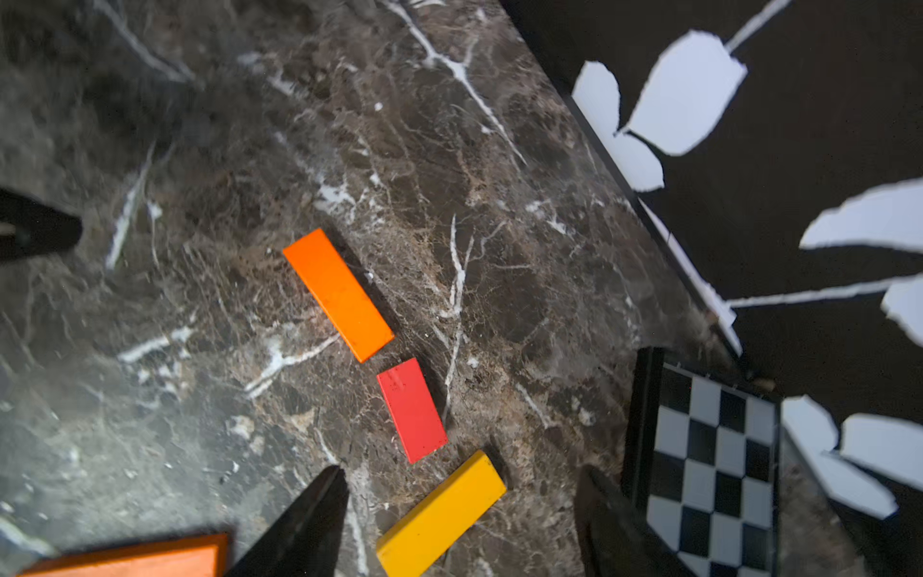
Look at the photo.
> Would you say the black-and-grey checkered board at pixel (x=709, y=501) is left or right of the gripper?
right
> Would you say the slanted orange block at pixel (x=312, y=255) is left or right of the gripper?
left
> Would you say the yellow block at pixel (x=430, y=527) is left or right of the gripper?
left
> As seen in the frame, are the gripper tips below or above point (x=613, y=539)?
above
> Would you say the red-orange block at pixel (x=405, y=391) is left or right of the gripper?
left
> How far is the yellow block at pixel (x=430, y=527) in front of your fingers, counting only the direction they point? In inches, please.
~2.6 in
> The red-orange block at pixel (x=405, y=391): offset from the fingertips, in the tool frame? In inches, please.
left: 1.5 in; down: 2.7 in; forward: 4.4 in
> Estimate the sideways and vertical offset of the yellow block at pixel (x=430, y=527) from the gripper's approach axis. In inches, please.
left: 0.7 in; down: 5.4 in
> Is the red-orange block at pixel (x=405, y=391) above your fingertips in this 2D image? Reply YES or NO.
YES
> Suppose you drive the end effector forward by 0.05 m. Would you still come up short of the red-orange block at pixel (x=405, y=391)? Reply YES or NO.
YES
